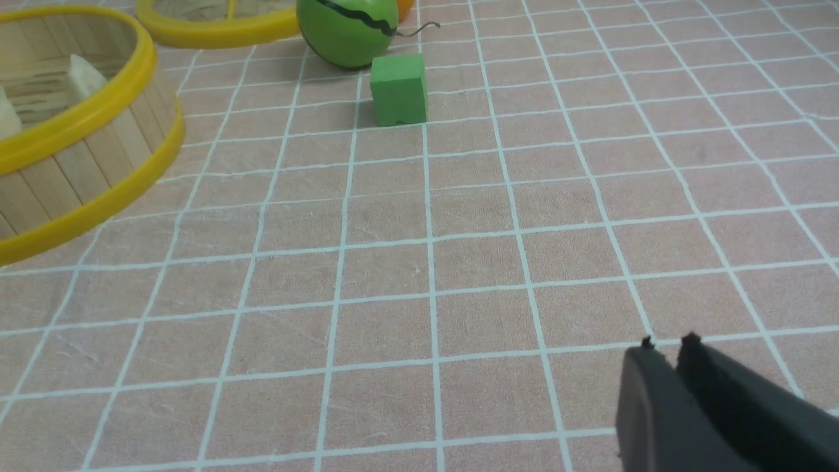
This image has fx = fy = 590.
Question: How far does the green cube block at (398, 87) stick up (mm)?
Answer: Around 34 millimetres.

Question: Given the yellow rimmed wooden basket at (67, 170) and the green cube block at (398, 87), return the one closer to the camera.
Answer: The yellow rimmed wooden basket.

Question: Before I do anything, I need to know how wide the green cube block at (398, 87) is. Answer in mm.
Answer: Around 36 millimetres.

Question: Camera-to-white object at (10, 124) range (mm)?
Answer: Around 363 millimetres.

